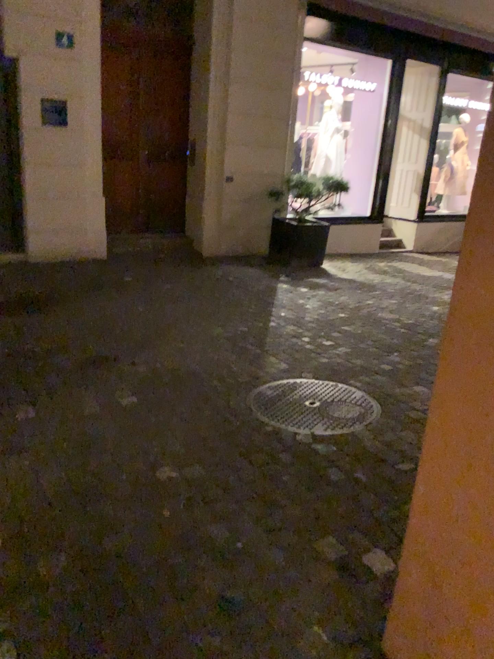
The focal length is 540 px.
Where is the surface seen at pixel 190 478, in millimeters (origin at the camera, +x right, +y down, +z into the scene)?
(-223, 627, 2174)

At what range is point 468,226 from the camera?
107 centimetres

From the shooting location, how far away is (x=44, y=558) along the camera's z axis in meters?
1.71

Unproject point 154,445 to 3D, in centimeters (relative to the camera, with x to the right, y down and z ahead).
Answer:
(-41, 55, 242)

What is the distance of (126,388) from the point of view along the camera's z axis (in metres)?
3.03

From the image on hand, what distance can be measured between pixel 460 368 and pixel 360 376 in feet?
7.34

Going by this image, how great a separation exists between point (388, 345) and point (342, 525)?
2237 mm

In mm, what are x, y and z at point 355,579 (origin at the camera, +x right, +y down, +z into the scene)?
(335, 790, 1668)

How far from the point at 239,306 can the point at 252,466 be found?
2710 millimetres

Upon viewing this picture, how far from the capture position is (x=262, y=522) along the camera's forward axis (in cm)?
192

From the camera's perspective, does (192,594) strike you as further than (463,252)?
Yes

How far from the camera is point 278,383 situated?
3168 mm

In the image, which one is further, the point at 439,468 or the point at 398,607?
the point at 398,607

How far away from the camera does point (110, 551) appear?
1.75m

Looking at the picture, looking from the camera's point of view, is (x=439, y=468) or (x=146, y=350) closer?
(x=439, y=468)

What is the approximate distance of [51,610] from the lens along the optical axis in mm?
1506

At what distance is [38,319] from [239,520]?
3.03 metres

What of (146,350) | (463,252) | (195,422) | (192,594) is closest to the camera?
(463,252)

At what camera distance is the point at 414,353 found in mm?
3809

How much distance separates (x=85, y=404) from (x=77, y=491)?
32.1 inches

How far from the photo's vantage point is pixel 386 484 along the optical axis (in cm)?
217

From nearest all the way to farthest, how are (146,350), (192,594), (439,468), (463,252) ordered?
(463,252), (439,468), (192,594), (146,350)

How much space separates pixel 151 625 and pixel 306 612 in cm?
43
